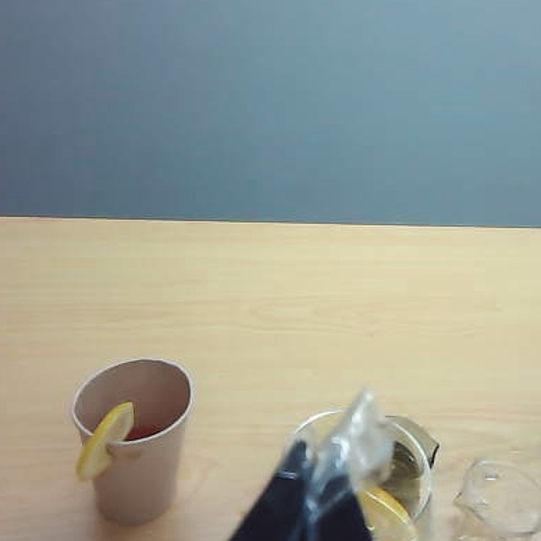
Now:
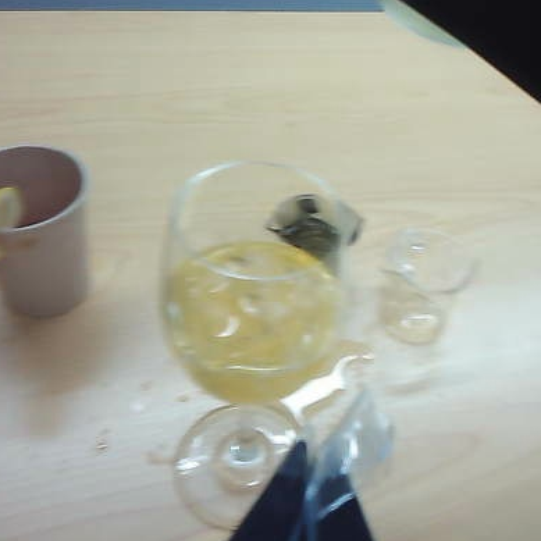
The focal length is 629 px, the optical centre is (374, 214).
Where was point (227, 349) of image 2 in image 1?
out of view
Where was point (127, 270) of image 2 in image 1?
[210, 480]
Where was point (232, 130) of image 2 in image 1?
[318, 338]
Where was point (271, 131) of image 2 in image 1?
[353, 341]
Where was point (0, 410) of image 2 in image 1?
out of view
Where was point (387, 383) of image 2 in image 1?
out of view
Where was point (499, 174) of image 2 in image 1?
out of view
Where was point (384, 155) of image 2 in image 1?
[460, 371]
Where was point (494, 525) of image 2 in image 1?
out of view
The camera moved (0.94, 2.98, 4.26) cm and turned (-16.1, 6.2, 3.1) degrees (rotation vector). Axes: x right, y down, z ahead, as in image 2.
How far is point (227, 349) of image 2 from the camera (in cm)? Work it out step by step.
Match in image 1: out of view, so can't triangulate
Depth ≈ 24.0 cm
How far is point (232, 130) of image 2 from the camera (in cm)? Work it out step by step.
Match in image 1: (318, 338)
Lens distortion: small
Corrected for the turn = (318, 338) rotated by (16.1, -6.2, -3.1) degrees = (252, 165)
Shift in y = 165 − 130 = 35 px
Pixels from centre = 165 − 214 = -49 px
Depth = (focal length × move down − pixels from centre × move ahead) / shift = (629 × 2.98 − (-49) × 4.26) / 35 = (1874.42 − (-208.74)) / 35 = 2083.16 / 35 = 59.5 cm
